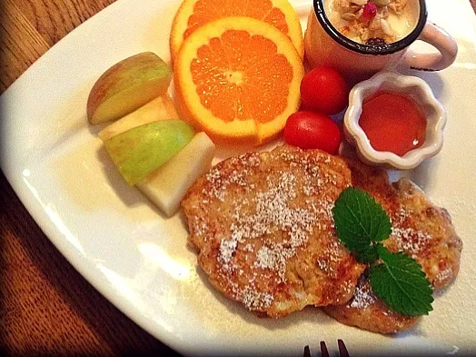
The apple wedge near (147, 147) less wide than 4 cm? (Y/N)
Y
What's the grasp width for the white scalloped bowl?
approx. 5.5 cm
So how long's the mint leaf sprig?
approx. 7.7 cm
